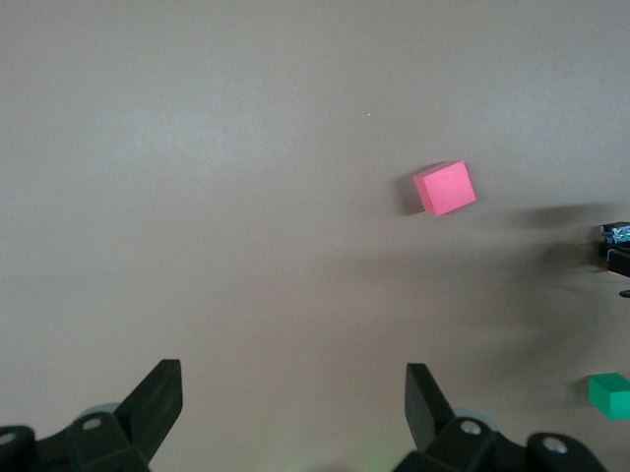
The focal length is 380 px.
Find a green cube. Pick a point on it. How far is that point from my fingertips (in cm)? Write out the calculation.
Where the fingertips would meet: at (294, 384), depth ~ 16.4 cm
Green cube: at (609, 394), depth ~ 60.1 cm
Ahead = object depth - fingertip depth = 60.1 - 16.4 = 43.7 cm
Right of the fingertips ~ 47.4 cm
Down from the fingertips ~ 18.4 cm
Distance = sqrt(ahead**2 + right**2 + down**2) = sqrt(43.7**2 + 47.4**2 + 18.4**2) = 67.0 cm
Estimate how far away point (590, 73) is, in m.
0.550
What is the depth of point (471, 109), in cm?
56.2
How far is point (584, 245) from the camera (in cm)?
60.1
